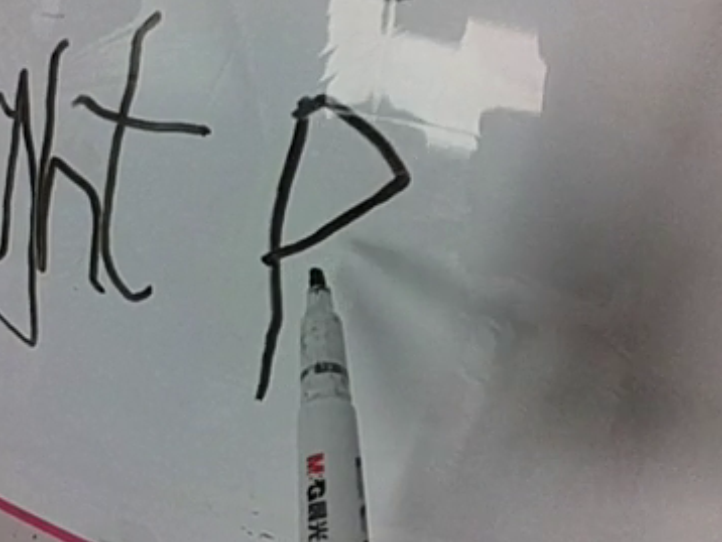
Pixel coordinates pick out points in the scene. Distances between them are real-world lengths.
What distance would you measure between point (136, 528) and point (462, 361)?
137 mm

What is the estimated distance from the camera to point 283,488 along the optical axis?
18.8 centimetres

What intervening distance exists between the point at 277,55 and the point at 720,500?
0.147 m

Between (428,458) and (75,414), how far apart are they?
0.113 meters

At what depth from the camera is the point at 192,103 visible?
150 millimetres

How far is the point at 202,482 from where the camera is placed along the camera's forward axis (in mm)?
198

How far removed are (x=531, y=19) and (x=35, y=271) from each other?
0.491ft

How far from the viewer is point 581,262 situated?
13.8cm

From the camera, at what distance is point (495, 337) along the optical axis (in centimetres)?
15.0

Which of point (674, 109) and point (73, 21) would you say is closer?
point (674, 109)

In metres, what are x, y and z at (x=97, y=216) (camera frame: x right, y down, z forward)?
(-0.068, -0.014, 0.171)

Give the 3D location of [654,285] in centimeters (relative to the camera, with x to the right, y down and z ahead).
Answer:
(6.1, 0.3, 13.5)

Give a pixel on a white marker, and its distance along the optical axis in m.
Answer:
(329, 436), 0.103 m

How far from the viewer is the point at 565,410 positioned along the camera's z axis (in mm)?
152

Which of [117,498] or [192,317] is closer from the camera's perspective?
[192,317]

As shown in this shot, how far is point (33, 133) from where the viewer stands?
168 mm

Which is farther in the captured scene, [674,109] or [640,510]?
[640,510]

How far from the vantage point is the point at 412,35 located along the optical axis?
13.0 centimetres
